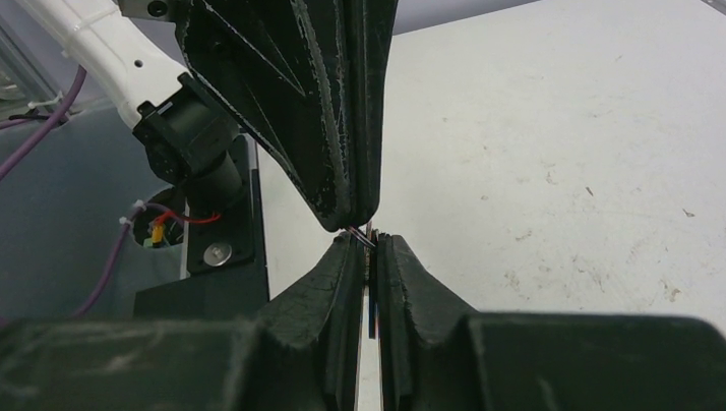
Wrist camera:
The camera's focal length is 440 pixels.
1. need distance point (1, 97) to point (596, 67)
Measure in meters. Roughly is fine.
About 0.93 meters
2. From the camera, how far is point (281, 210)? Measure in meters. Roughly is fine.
About 0.50 meters
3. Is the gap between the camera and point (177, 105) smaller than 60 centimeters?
Yes
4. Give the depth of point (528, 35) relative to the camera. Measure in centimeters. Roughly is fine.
About 65 centimeters
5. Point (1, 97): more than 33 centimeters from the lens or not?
Yes
